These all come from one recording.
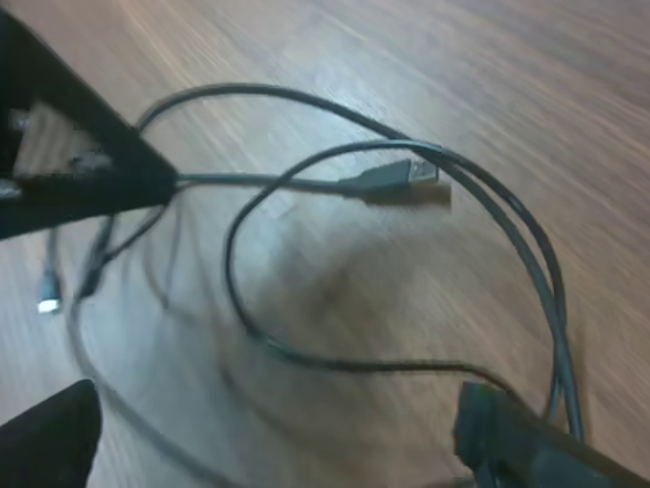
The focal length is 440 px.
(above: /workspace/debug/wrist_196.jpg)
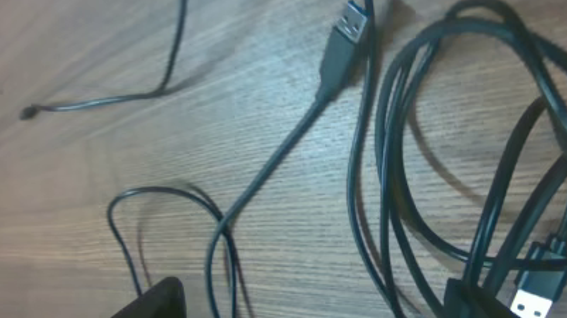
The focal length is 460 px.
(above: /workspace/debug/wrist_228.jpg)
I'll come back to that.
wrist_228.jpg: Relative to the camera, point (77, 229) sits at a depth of 0.393 metres.
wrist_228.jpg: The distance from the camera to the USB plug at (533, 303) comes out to 0.154 metres.
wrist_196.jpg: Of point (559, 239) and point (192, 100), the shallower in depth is point (559, 239).
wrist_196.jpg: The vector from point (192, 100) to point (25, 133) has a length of 0.174 metres.
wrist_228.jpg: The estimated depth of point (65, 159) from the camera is 0.391 metres.
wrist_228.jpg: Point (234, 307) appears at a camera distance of 0.273 metres.
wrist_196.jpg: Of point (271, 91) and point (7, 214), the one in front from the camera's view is point (7, 214).
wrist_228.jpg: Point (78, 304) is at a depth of 0.408 metres.
